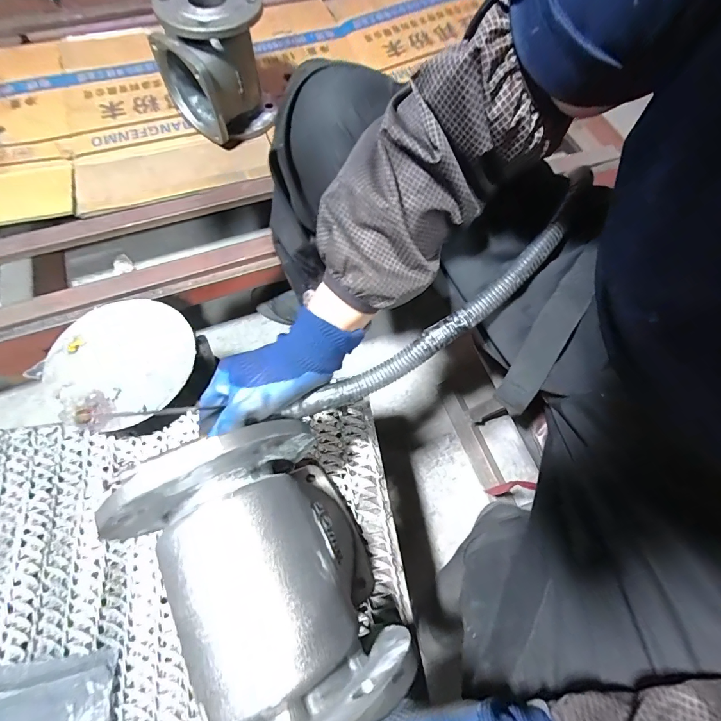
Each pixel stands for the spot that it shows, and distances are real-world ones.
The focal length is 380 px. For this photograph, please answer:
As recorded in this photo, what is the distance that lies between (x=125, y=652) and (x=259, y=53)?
111.7cm

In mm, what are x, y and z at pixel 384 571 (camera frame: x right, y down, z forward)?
(25, 223, 404)

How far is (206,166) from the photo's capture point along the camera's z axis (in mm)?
719

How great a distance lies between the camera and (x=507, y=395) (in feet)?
1.209

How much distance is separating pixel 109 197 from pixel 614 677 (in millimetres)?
902

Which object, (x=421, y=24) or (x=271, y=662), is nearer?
(x=271, y=662)

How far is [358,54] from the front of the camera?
87.3 centimetres

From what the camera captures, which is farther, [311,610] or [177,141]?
[177,141]

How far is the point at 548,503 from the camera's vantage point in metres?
0.341

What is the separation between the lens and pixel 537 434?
0.435 meters

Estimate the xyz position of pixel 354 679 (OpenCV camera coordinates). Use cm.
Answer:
(-0.4, 21.7, 26.2)

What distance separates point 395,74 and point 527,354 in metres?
0.824

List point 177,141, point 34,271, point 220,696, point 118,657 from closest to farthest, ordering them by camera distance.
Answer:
point 220,696, point 118,657, point 34,271, point 177,141

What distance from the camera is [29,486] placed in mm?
424

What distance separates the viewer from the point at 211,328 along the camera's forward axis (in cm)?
72.6

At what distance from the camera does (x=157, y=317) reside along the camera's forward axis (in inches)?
18.38

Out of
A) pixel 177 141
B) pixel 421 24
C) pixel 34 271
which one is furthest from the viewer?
pixel 421 24

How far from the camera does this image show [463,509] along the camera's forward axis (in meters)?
0.617

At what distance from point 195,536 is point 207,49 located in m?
0.744

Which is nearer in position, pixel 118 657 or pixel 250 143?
pixel 118 657

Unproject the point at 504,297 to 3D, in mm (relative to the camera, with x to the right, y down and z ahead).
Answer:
(125, -54, 323)

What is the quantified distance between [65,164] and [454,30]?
91.1 cm

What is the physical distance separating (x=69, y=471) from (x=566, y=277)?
1.846ft
